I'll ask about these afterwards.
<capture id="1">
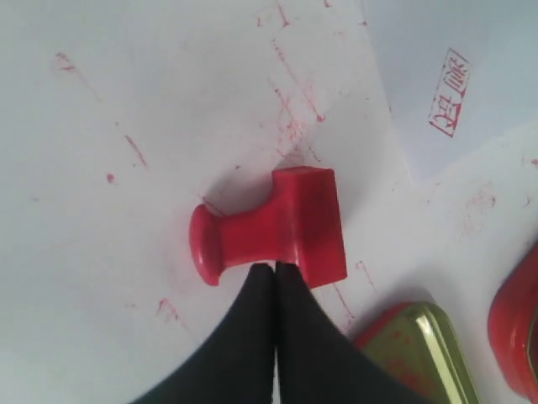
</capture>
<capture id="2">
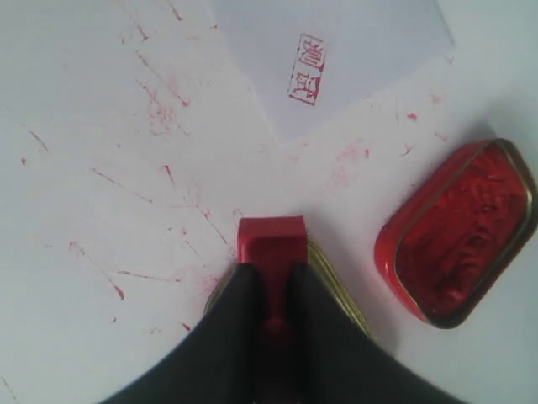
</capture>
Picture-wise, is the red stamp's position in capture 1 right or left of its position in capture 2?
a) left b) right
b)

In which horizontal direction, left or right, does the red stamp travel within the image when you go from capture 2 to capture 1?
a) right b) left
a)

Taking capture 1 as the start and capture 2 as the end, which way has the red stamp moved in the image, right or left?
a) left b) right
a)

